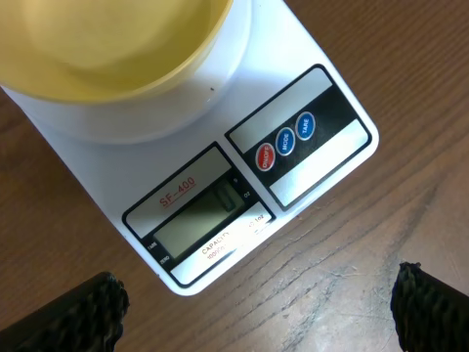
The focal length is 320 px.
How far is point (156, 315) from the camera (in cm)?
19.4
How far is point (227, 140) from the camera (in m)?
0.176
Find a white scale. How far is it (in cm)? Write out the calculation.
Location: (201, 162)
Edge pixels: (92, 198), (305, 30)
Span in the image = sqrt((305 - 92)^2 + (198 - 30)^2) = 271 px
Actual span ≈ 14.9 cm
Depth = focal length * actual span / span in the image = 320 * 14.9 / 271 = 17.6 cm
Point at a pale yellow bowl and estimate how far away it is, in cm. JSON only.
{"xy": [68, 50], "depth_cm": 15.2}
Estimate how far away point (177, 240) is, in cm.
17.7
